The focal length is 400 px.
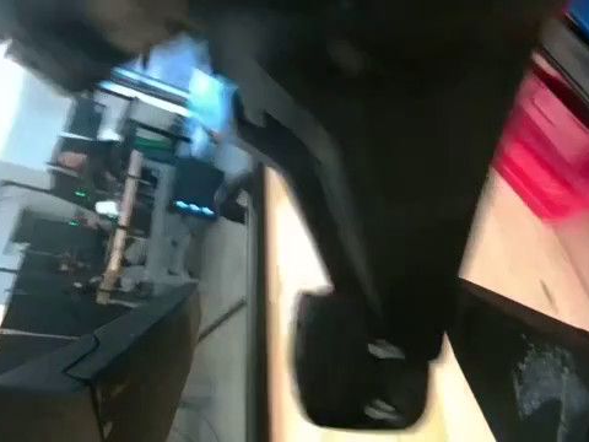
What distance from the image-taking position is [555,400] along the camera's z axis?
0.222 feet

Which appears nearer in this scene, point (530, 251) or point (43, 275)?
point (530, 251)

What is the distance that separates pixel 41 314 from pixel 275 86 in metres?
3.96

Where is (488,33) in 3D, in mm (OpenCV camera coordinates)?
(32, -31, 66)

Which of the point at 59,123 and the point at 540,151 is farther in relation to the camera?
the point at 59,123

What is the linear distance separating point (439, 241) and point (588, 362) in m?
0.03

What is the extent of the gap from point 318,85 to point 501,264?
0.19 m

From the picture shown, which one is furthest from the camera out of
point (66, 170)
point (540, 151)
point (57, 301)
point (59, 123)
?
point (59, 123)

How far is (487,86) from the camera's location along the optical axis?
0.07 meters

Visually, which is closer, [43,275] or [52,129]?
[43,275]

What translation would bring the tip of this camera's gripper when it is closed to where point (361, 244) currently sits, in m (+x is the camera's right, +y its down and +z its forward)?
(0.005, -0.015, -0.030)

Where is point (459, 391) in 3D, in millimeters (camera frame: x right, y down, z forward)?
(94, 97, 224)

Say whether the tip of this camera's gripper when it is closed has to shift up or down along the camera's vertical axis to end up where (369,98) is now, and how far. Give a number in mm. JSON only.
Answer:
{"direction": "up", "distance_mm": 42}

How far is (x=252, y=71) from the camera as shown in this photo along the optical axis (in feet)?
0.22

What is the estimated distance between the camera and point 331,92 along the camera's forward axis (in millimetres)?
67

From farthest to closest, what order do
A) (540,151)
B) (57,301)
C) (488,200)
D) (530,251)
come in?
(57,301), (488,200), (530,251), (540,151)

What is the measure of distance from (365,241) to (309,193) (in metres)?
0.04

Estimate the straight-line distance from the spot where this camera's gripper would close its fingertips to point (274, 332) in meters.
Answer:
0.35

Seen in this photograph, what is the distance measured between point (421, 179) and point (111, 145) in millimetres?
4401

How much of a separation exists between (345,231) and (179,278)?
3.77 metres

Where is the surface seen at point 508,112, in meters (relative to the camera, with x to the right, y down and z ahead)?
(0.040, -0.020, 0.075)

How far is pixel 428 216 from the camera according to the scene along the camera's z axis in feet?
0.26

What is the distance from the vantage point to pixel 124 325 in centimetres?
7.6

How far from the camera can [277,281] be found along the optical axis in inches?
18.25

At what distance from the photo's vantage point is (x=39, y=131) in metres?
3.99

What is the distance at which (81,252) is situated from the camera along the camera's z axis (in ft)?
12.30

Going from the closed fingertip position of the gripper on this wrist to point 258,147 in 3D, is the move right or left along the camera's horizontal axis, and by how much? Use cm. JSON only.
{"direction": "left", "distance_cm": 2.0}
